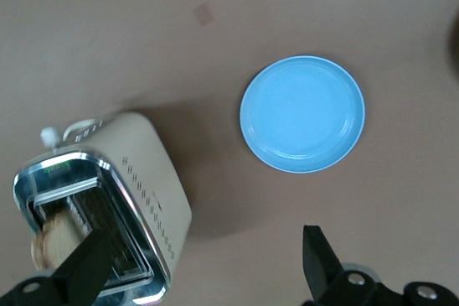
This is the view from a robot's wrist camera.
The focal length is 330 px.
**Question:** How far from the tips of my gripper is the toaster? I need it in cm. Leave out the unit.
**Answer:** 27.5

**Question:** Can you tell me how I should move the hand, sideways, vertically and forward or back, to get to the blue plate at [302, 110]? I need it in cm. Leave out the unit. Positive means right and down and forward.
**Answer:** [13.1, -2.9, 37.8]

